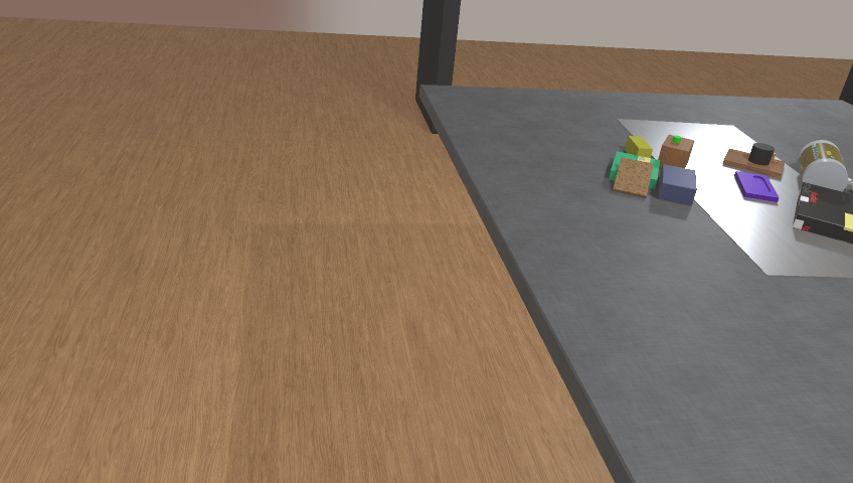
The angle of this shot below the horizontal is 29 deg.
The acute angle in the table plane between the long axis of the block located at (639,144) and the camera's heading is 6 deg.
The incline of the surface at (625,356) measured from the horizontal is 0 deg.
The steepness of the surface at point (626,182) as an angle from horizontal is 20 deg.
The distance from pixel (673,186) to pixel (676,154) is 5 inches.
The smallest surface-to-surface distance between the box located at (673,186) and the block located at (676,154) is 2 inches.
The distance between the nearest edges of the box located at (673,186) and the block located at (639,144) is 3 inches.
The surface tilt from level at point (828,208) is 0 deg.
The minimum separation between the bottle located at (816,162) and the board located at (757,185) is 2 inches.
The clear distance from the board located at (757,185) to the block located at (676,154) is 3 inches.
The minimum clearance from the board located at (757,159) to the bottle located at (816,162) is 1 inch.
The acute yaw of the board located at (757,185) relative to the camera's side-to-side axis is 77 deg.
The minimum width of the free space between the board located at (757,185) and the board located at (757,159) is 1 inch.
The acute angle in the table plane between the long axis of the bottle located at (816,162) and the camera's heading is 20 deg.
